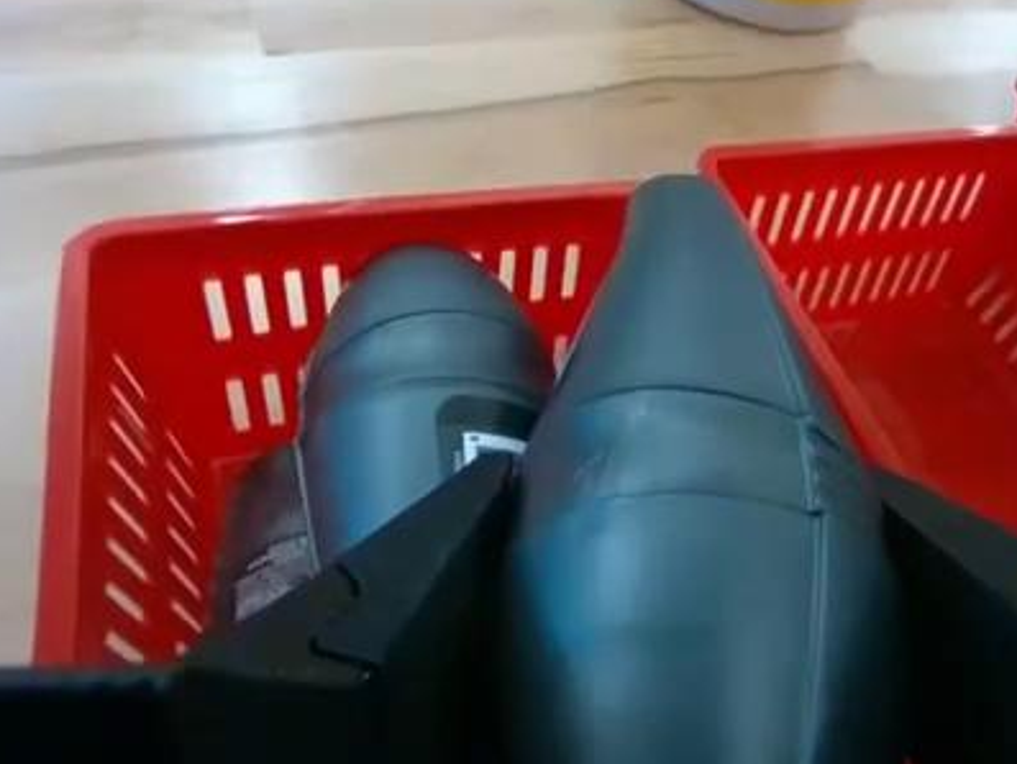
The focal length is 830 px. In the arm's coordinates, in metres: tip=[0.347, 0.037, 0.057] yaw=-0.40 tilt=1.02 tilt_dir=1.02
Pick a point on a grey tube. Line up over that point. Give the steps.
Grey tube: pixel (687, 473)
Where the gripper would land: (677, 497)
Gap right in the picture ≈ -0.008 m
Gap up in the picture ≈ -0.012 m, ignoring height (the point only appears above the landing spot because of the viewpoint)
Picture right, in the arm's axes = (cos(yaw), sin(yaw)) = (cos(-0.40), sin(-0.40)) = (0.921, -0.389)
Picture up, in the arm's axes = (-sin(yaw), cos(yaw)) = (0.389, 0.921)
Move = gap right × picture right + gap up × picture up = -0.008 × (0.921, -0.389) + (-0.012) × (0.389, 0.921) = (-0.012, -0.008) m
New position = tip + move = (0.347, 0.037) + (-0.012, -0.008) = (0.335, 0.029) m
Length of the move = √((-0.012)² + (-0.008)²) = 0.014 m
Lined up to begin with (within 0.02 m)? 0.014 < 0.02, so yes
